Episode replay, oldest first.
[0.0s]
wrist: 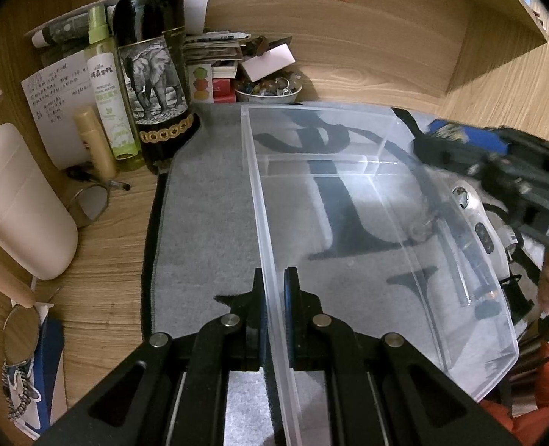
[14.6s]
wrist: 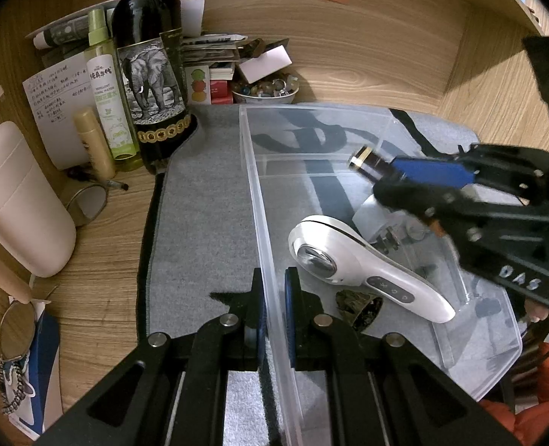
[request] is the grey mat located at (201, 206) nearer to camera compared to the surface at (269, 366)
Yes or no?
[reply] no
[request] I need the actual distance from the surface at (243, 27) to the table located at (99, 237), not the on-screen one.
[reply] Around 36.3 cm.
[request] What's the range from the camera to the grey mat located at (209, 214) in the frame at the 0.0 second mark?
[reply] The grey mat located at (209, 214) in the frame at the 0.0 second mark sits about 20.9 cm away.
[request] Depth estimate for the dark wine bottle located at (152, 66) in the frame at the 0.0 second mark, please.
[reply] 14.6 cm from the camera.
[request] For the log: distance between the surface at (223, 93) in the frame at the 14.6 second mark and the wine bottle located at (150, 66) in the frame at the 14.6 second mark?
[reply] About 13.1 cm, straight-line.
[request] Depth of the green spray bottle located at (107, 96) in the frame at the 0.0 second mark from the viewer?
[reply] It's about 17.2 cm away.
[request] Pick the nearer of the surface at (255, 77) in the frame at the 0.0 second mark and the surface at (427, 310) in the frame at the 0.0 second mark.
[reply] I'd say the surface at (427, 310) in the frame at the 0.0 second mark.
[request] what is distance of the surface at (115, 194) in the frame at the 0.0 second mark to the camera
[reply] The camera is 23.0 cm from the surface at (115, 194) in the frame at the 0.0 second mark.
